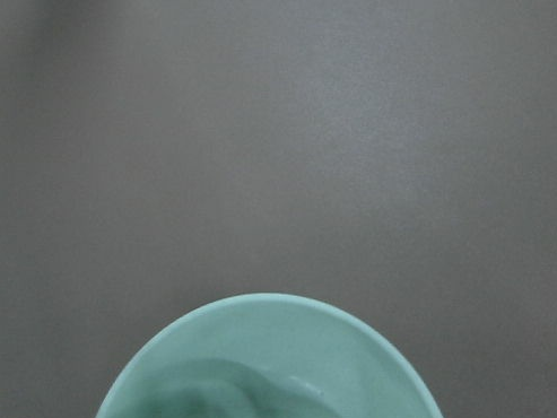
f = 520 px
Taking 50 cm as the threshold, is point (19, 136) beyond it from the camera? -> no
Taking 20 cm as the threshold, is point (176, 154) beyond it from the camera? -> yes
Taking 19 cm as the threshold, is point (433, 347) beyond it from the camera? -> yes
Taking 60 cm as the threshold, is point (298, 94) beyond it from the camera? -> no
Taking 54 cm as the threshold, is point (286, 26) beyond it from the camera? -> no
